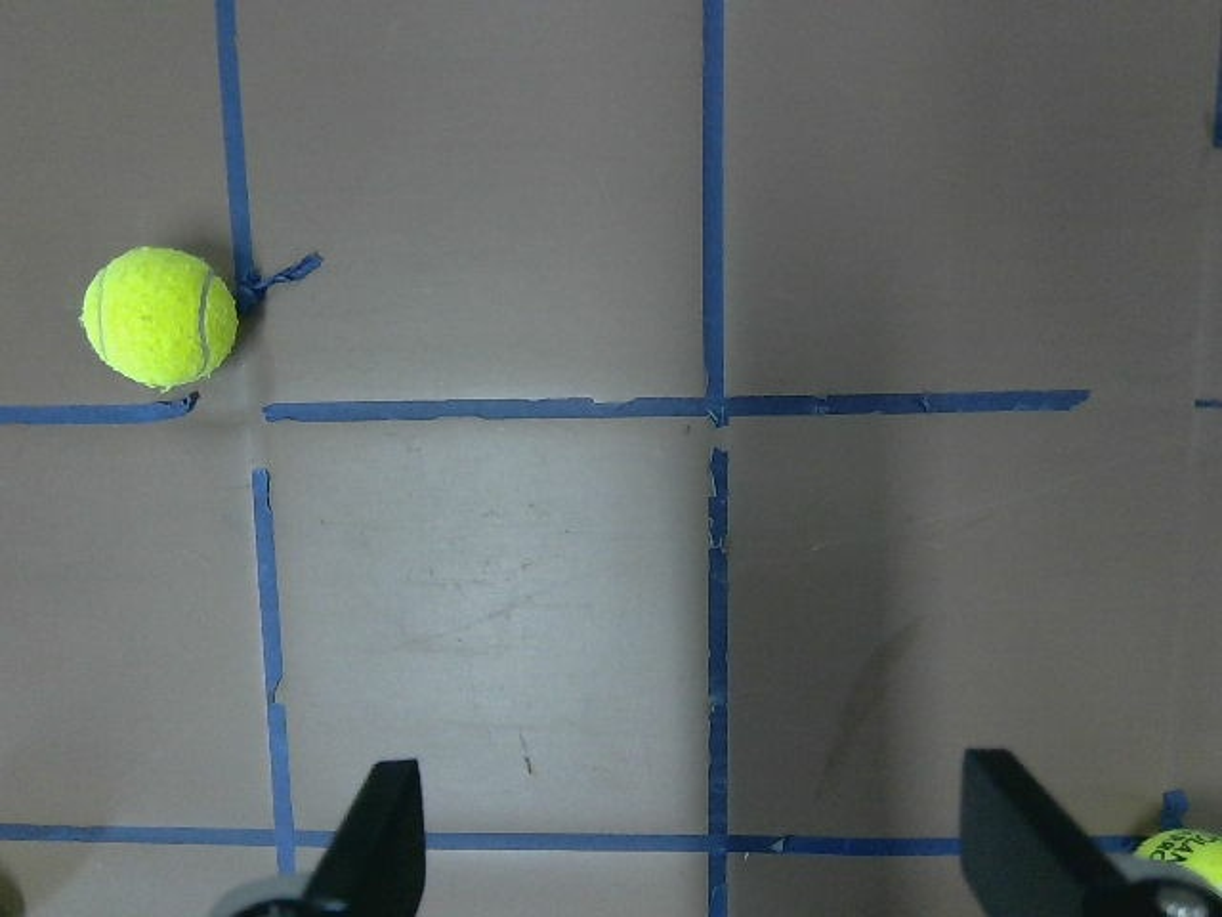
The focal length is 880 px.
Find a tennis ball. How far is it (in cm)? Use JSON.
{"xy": [159, 316], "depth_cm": 40.1}
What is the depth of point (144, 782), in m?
0.494
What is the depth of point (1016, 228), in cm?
43.1
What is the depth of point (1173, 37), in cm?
41.6
